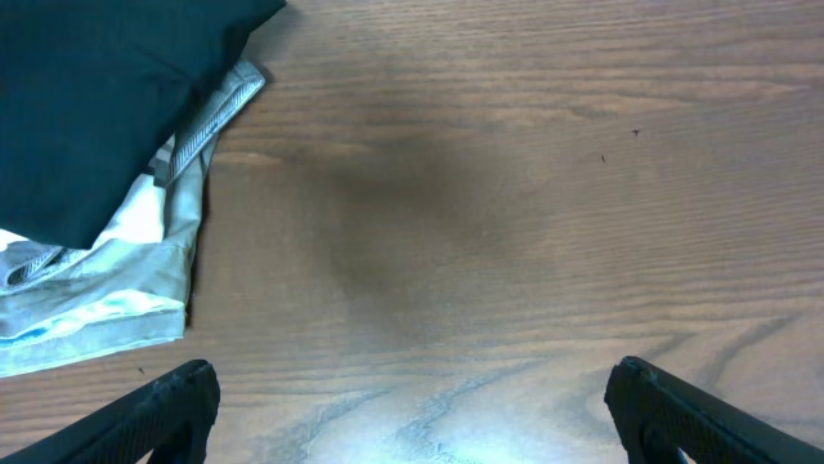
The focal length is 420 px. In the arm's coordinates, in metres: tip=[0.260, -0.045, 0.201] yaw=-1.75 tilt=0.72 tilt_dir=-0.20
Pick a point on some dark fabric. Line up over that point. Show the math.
Dark fabric: at (112, 63)
Where the gripper would land: (407, 357)
Gap right in the picture ≈ -0.175 m
Gap up in the picture ≈ 0.164 m
Picture right, in the arm's axes = (cos(yaw), sin(yaw)) = (cos(-1.75), sin(-1.75)) = (-0.178, -0.984)
Picture up, in the arm's axes = (-sin(yaw), cos(yaw)) = (0.984, -0.178)
Move = gap right × picture right + gap up × picture up = -0.175 × (-0.178, -0.984) + 0.164 × (0.984, -0.178) = (0.193, 0.143) m
Goal = tip + move = (0.260, -0.045) + (0.193, 0.143) = (0.453, 0.098) m
Length of the move = √(0.193² + 0.143²) = 0.240 m
Lined up before moving (within 0.02 m)? 0.240 ≥ 0.02, so no
